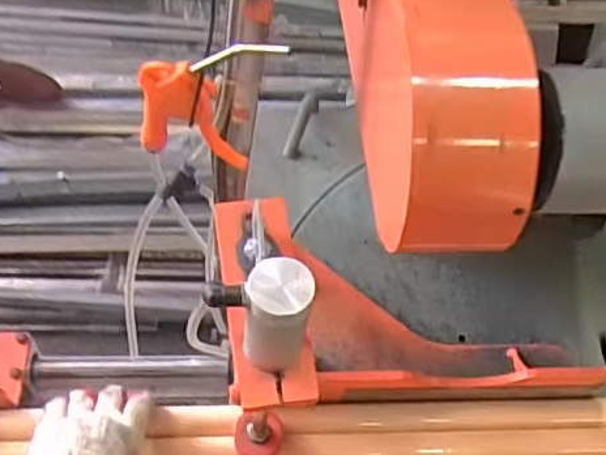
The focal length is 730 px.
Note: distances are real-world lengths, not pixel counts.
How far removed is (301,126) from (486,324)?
29.7 centimetres

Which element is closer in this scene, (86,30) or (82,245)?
(82,245)

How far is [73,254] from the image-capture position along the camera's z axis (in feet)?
4.779

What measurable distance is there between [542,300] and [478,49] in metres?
0.469

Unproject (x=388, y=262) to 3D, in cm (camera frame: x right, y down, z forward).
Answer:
(9.0, 3.6, 77.1)

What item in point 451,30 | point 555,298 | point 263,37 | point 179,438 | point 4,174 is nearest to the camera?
point 451,30

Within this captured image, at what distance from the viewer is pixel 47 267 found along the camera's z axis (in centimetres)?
144.6

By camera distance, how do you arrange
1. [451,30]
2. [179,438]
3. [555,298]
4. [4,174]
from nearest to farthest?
[451,30]
[179,438]
[555,298]
[4,174]

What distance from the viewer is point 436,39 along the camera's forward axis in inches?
14.25

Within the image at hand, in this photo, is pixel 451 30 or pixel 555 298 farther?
pixel 555 298

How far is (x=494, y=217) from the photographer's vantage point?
37.0 cm

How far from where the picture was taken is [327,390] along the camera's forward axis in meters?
0.629

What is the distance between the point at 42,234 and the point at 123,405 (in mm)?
937

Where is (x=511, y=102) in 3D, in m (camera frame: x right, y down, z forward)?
(0.099, -0.059, 0.348)

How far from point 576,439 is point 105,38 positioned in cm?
134.1

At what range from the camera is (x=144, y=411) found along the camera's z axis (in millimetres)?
600

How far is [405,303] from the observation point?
74.5cm

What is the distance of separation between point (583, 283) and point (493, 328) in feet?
0.381

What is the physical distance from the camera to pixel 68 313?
1.404m

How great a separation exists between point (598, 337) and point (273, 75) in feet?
3.238

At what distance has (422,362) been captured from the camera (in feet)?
2.297

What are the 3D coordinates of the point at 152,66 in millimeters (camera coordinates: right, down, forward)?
(-104, -112, 509)

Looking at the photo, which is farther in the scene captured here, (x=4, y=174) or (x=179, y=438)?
(x=4, y=174)
